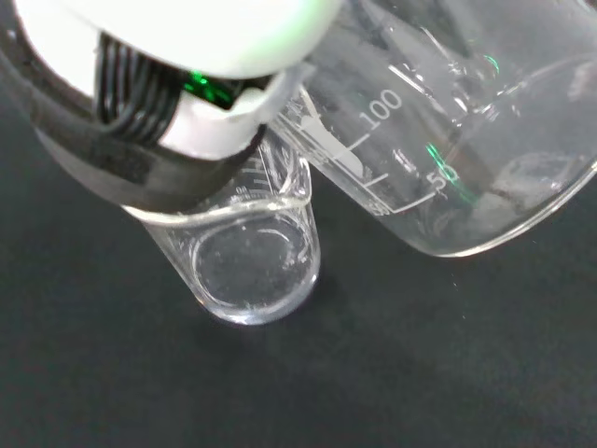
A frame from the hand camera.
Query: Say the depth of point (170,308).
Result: 27.3 centimeters.
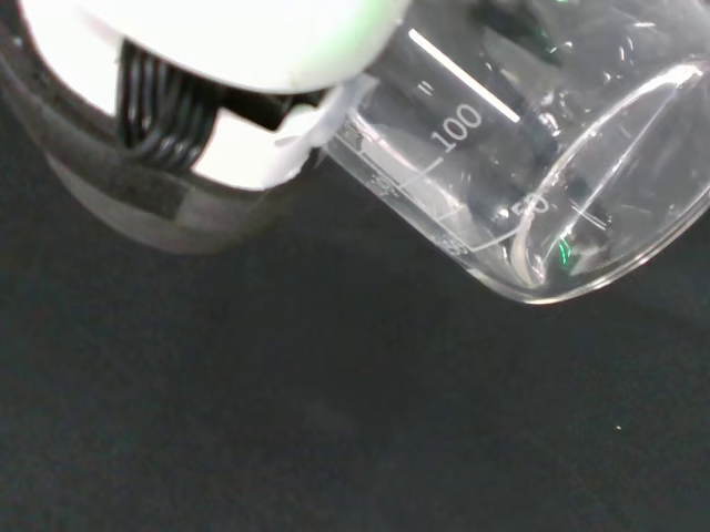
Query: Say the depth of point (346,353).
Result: 24.7 centimeters.
